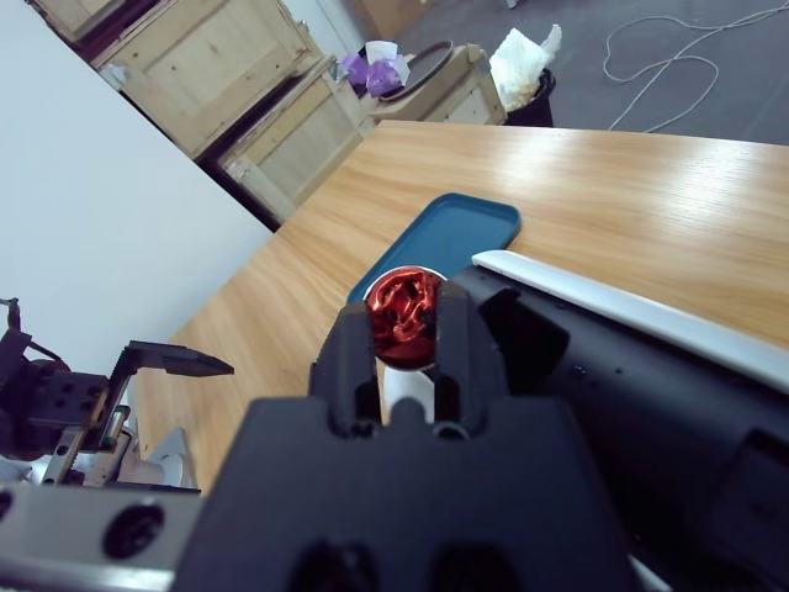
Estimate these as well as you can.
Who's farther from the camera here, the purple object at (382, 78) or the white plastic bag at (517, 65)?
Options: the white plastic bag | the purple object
the white plastic bag
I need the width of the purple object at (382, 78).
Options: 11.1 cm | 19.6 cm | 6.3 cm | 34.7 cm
11.1 cm
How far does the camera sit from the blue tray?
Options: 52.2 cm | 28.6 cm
52.2 cm
